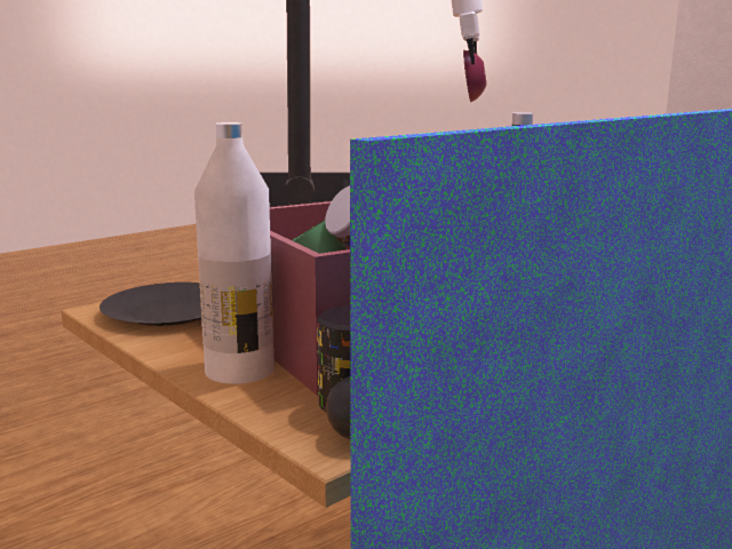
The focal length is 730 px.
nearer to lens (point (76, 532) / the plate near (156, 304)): plate near (156, 304)
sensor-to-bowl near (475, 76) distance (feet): 4.3
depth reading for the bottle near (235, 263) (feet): 2.8
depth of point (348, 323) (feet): 2.6
